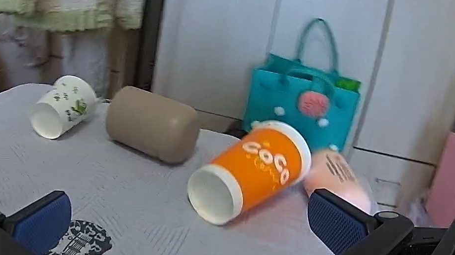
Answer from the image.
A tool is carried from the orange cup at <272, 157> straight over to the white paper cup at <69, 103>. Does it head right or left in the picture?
Left.

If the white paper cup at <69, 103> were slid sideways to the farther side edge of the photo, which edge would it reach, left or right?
Right.

